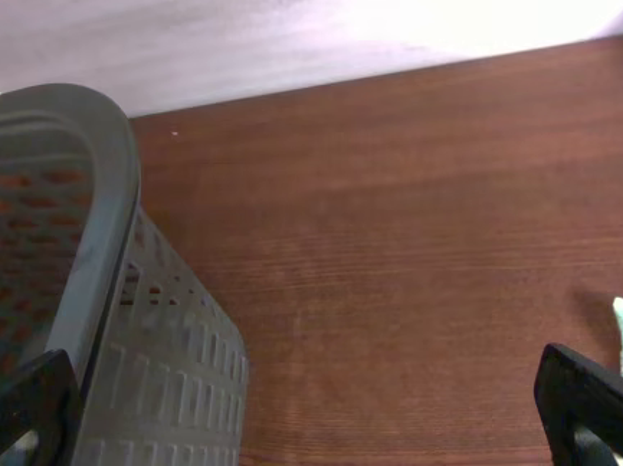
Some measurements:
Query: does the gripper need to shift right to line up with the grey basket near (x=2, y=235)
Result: No
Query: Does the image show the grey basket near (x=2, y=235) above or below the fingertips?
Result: Above
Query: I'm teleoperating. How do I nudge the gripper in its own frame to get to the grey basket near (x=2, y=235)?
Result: Left 8.4 inches; down 3.4 inches; forward 8.3 inches
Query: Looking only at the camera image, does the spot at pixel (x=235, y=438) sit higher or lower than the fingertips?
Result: Lower
